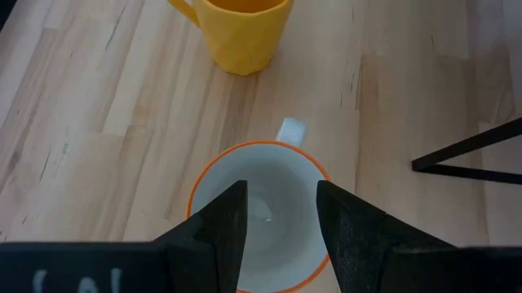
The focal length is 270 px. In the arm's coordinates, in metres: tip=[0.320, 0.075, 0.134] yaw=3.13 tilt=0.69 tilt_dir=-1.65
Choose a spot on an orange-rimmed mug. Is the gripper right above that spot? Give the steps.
Orange-rimmed mug: pixel (285, 253)
Spot straight below the gripper: (266, 222)
Offset right in the image: about 0.005 m
Offset up in the image: about -0.025 m
Image right, in the arm's axes = (cos(yaw), sin(yaw)) = (cos(3.13), sin(3.13)) = (-1.000, 0.012)
Image up, in the arm's axes = (-sin(yaw), cos(yaw)) = (-0.012, -1.000)
Move = offset right * image right + offset up * image up = 0.005 * (-1.000, 0.012) + (-0.025) * (-0.012, -1.000) = (-0.005, 0.025) m
Target = tip + move = (0.320, 0.075) + (-0.005, 0.025) = (0.315, 0.100) m
Length of the move = sqrt((-0.005)^2 + 0.025^2) = 0.025 m
Lined up (within 0.02 m)? 0.025 >= 0.02, so no
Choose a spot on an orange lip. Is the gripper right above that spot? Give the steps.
Orange lip: pixel (269, 142)
Spot straight below the gripper: (266, 222)
Offset right in the image: about -0.004 m
Offset up in the image: about 0.037 m
Image right, in the arm's axes = (cos(yaw), sin(yaw)) = (cos(3.13), sin(3.13)) = (-1.000, 0.012)
Image up, in the arm's axes = (-sin(yaw), cos(yaw)) = (-0.012, -1.000)
Move = offset right * image right + offset up * image up = -0.004 * (-1.000, 0.012) + 0.037 * (-0.012, -1.000) = (0.004, -0.037) m
Target = tip + move = (0.320, 0.075) + (0.004, -0.037) = (0.324, 0.038) m
Length of the move = sqrt(0.004^2 + (-0.037)^2) = 0.037 m
Lined up (within 0.02 m)? 0.037 >= 0.02, so no
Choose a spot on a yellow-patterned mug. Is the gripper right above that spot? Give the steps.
Yellow-patterned mug: pixel (241, 24)
Spot straight below the gripper: (266, 222)
Offset right in the image: about -0.024 m
Offset up in the image: about 0.138 m
Image right, in the arm's axes = (cos(yaw), sin(yaw)) = (cos(3.13), sin(3.13)) = (-1.000, 0.012)
Image up, in the arm's axes = (-sin(yaw), cos(yaw)) = (-0.012, -1.000)
Move = offset right * image right + offset up * image up = -0.024 * (-1.000, 0.012) + 0.138 * (-0.012, -1.000) = (0.022, -0.138) m
Target = tip + move = (0.320, 0.075) + (0.022, -0.138) = (0.342, -0.063) m
Length of the move = sqrt(0.022^2 + (-0.138)^2) = 0.140 m
Lined up (within 0.02 m)? 0.140 >= 0.02, so no
